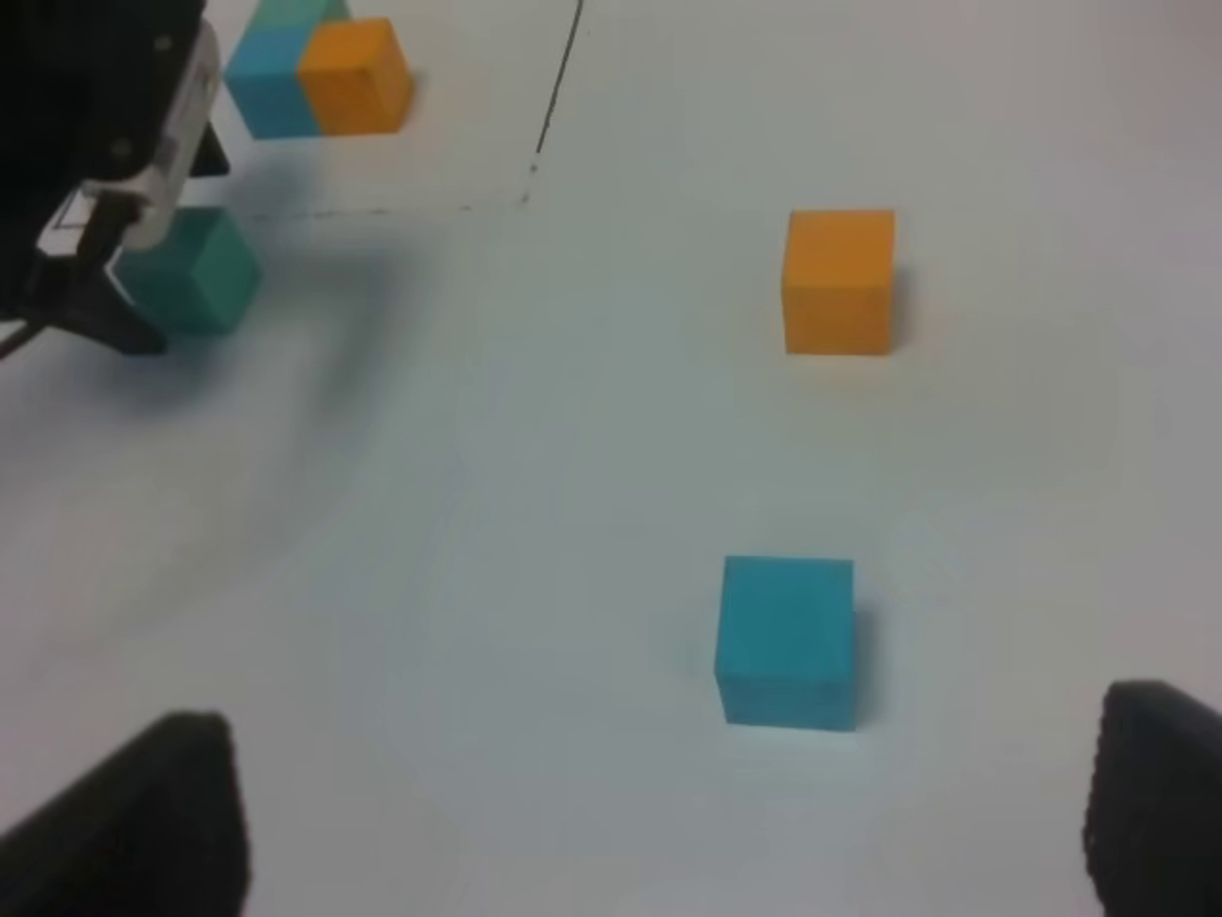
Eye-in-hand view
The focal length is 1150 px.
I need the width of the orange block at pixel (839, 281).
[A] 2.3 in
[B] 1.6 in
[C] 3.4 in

B

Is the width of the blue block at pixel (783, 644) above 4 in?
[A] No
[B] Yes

A

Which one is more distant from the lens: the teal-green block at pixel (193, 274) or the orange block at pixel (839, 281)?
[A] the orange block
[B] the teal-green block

B

